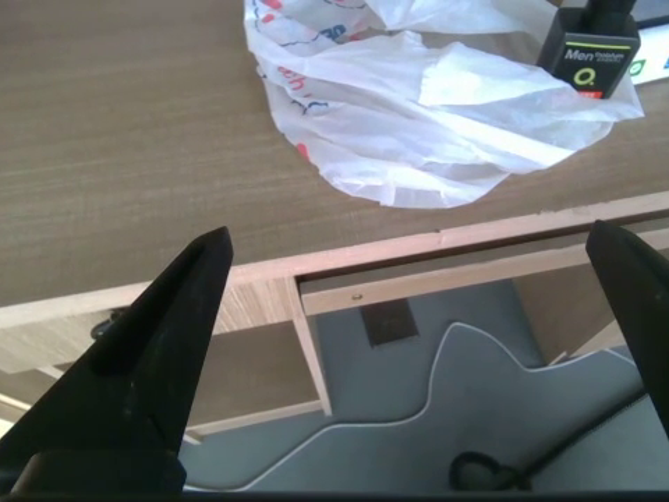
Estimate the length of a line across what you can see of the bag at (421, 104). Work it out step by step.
Physical size ≈ 31.4 cm
Edges: (268, 104), (640, 104)
Size in the image = 640 - 268 = 372 px
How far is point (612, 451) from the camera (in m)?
0.98
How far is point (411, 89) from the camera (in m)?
0.31
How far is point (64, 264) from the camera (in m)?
0.33
